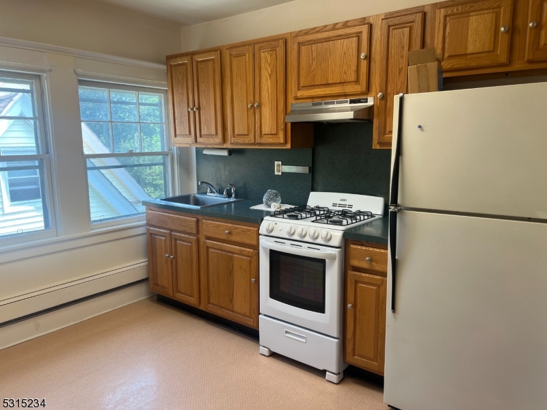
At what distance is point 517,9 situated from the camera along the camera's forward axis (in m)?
1.93

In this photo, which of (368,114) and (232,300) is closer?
(368,114)

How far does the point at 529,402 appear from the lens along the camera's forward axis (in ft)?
5.54

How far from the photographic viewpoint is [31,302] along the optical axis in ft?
9.46

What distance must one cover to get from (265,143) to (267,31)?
102 cm

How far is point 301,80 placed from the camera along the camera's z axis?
2.70m

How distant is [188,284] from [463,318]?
7.05ft

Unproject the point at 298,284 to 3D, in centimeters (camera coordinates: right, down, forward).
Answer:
(16, 51, 247)

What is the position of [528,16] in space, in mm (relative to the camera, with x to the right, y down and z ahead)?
(1259, -932, 1894)

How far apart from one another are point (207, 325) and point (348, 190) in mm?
1569

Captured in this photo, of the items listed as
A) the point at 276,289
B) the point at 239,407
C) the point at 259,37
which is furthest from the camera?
the point at 259,37

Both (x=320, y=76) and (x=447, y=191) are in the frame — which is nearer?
(x=447, y=191)

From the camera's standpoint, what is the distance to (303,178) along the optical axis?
3.14 meters

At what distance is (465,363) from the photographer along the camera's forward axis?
182 cm

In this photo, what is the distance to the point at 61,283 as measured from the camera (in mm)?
3084

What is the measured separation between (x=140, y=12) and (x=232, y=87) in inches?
46.4

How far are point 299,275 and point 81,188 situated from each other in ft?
6.52

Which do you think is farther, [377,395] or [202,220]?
[202,220]

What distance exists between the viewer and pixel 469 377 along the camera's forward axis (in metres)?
1.81

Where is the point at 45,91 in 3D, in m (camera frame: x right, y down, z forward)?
(-1.73, -0.86, 2.92)

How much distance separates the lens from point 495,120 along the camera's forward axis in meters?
1.63

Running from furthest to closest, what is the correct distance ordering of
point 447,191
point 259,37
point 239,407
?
point 259,37, point 239,407, point 447,191

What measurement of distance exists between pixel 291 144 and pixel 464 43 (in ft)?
4.11
